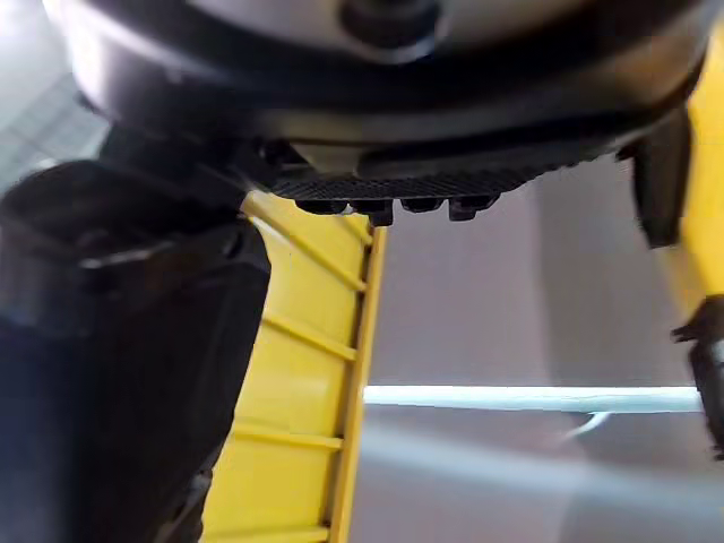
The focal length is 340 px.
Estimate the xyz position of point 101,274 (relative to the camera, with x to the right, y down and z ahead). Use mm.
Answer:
(-31, -1, 40)

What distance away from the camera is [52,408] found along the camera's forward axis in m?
0.045

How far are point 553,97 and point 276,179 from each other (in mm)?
50

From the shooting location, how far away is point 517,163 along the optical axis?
0.061 meters

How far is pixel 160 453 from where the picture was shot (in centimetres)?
5.8

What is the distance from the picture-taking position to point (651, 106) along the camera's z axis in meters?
0.053

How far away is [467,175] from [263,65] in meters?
0.040

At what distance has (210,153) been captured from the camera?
0.060 metres

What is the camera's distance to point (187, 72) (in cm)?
4.8

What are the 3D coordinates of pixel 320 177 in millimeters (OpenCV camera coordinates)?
(-10, -21, 69)

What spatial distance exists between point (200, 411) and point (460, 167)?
0.213 ft

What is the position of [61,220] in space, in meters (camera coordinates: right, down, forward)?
(-0.034, -0.007, 0.038)

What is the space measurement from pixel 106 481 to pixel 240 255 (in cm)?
4.0

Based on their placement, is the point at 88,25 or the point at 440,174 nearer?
the point at 88,25

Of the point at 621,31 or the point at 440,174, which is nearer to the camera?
the point at 621,31

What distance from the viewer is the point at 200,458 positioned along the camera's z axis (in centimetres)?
6.7

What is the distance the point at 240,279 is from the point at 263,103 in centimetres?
3.0

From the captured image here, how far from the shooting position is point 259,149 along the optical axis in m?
0.060

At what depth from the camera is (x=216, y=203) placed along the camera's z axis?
0.061m
